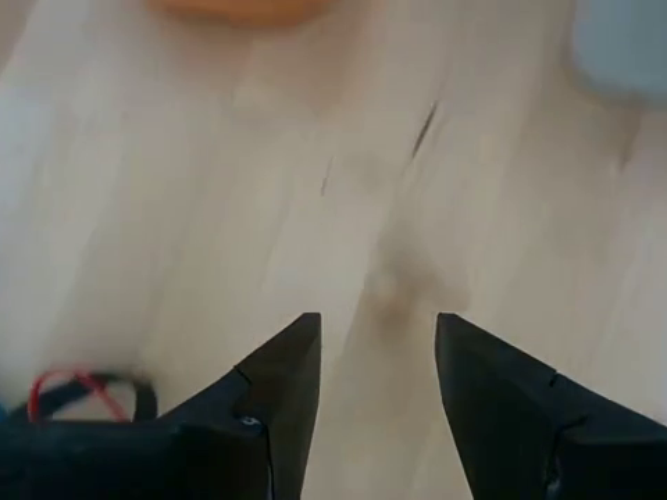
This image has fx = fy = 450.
Estimate the true distance between pixel (553, 43) and pixel (639, 224). Use inches. Just the number.
3.6

Please report the distance between the lens and pixel (178, 136). Use inches. Just the number.
8.9

Find the depth of pixel (553, 43). Use inches. Just the number.
8.3

What's the depth of pixel (211, 286) in this frame, in inches? Just the number.
8.4

Could you estimate how far pixel (542, 159) is from the camera, in inches? Just the number.
8.0

